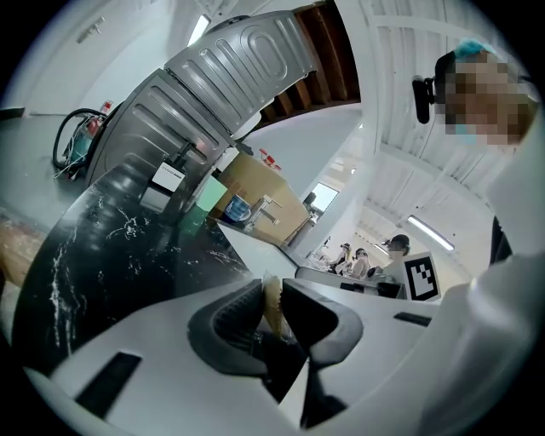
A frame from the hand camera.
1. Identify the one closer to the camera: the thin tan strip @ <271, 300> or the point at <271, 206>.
The thin tan strip @ <271, 300>
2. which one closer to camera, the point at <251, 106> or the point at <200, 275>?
The point at <200, 275>
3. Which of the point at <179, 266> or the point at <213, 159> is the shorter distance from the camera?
The point at <179, 266>
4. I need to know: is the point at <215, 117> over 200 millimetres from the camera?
Yes
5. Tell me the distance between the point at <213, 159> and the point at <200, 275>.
611 millimetres
